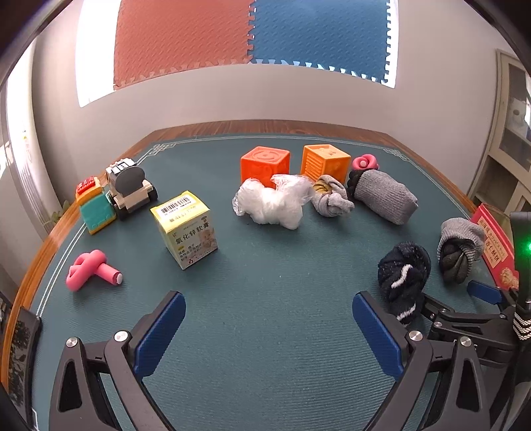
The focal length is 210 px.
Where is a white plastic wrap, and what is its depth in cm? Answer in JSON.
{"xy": [266, 205], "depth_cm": 21.3}
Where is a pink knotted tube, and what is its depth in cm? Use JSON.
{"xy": [367, 160], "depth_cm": 35.4}
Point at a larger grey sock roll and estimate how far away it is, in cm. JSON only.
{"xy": [384, 195], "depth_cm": 23.4}
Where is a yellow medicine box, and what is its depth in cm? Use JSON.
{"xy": [183, 219], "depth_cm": 16.5}
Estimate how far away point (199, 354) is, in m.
0.13
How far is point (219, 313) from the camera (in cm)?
15.9
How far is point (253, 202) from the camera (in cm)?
22.3
